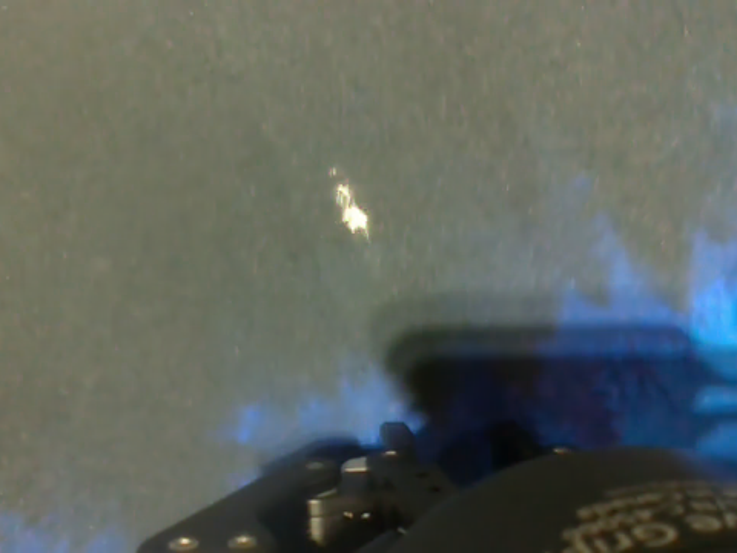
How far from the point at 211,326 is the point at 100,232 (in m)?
0.05

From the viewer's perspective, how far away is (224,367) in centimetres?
21.9

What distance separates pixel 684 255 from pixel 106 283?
18.1 centimetres

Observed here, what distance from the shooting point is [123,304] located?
8.60 inches

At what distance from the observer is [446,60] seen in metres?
0.22

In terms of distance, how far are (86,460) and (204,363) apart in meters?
0.05

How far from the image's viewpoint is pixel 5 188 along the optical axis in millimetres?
218

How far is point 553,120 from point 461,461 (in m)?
0.11

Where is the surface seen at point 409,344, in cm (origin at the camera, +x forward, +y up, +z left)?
(22.0, -2.2, -1.3)

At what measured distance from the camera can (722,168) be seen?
222 mm

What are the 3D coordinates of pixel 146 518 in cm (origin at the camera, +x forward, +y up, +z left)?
(21.9, -7.7, 7.1)

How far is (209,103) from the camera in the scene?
219 mm

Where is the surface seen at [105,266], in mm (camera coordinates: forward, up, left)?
(218, 3, 84)

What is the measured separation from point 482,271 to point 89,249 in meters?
0.12

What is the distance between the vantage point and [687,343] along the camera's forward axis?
0.724 feet

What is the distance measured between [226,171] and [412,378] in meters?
0.09

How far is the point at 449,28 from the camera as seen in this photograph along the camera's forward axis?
22.1cm

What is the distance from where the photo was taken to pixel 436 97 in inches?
8.68
